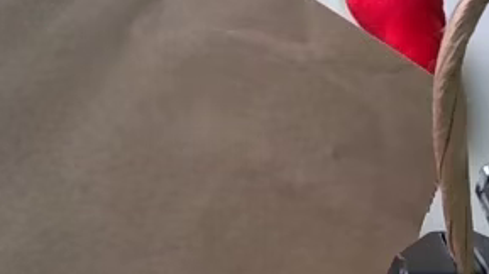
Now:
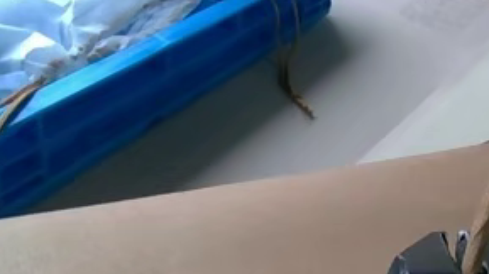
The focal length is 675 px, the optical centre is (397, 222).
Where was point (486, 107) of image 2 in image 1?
out of view
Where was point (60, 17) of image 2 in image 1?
out of view
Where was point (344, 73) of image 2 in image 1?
out of view
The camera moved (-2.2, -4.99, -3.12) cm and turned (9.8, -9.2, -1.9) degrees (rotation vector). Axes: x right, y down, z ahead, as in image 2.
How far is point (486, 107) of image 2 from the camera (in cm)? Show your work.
Match in image 1: out of view, so can't triangulate
Estimated depth ≈ 51.3 cm
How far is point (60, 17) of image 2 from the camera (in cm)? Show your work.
Match in image 1: out of view, so can't triangulate
Estimated depth ≈ 33.6 cm
